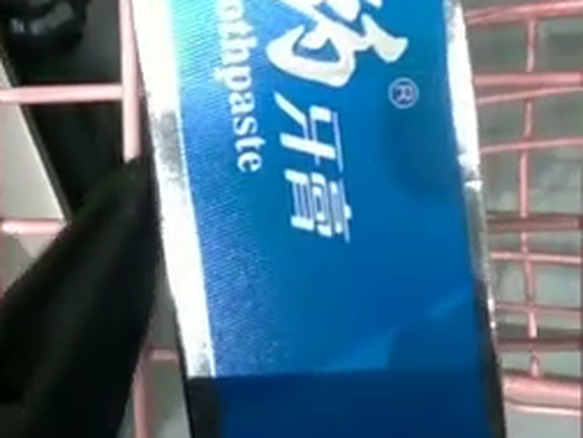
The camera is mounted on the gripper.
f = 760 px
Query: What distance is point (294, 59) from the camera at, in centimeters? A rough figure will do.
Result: 10 cm, roughly.
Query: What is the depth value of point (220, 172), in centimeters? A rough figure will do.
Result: About 10 cm.
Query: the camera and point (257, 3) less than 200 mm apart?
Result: yes
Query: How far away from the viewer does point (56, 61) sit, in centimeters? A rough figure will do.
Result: About 63 cm from the camera.
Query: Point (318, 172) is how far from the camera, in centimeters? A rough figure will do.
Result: About 10 cm from the camera.
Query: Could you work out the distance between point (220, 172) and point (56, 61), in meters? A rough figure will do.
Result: ~0.57 m
